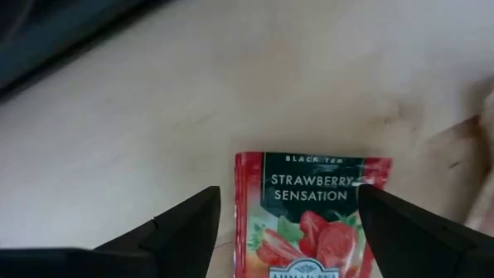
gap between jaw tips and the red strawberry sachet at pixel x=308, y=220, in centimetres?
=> 1.4 cm
